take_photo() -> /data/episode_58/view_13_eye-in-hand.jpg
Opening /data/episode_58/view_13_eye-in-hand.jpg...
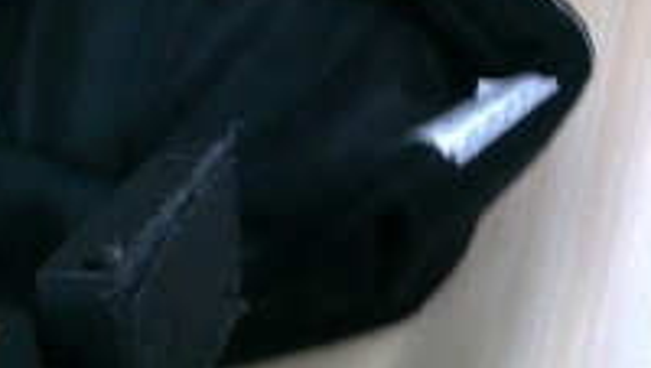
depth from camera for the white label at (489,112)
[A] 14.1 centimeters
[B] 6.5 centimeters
[A]
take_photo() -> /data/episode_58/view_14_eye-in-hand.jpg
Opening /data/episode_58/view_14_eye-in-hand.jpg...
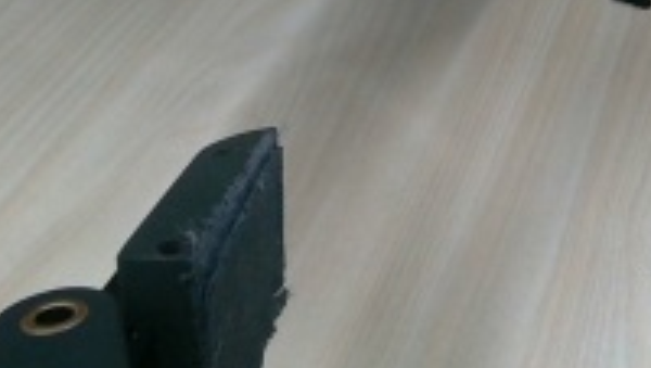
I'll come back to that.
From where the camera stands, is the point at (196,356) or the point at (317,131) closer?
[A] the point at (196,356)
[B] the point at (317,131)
[A]
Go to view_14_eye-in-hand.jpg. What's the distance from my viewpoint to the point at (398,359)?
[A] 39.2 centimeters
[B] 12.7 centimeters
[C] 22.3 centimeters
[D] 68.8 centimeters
[C]
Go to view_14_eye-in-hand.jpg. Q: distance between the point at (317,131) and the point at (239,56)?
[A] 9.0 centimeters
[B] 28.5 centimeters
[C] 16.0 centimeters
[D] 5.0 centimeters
[D]
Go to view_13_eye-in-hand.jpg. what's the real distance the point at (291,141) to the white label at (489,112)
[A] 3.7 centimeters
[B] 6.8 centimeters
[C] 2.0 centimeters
[B]
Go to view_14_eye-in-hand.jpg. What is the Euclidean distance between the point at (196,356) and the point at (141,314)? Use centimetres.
0.7 centimeters
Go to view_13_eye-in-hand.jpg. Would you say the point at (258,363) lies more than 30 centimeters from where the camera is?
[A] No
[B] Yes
[A]
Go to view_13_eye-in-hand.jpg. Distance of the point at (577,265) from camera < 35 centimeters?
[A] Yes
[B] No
[A]
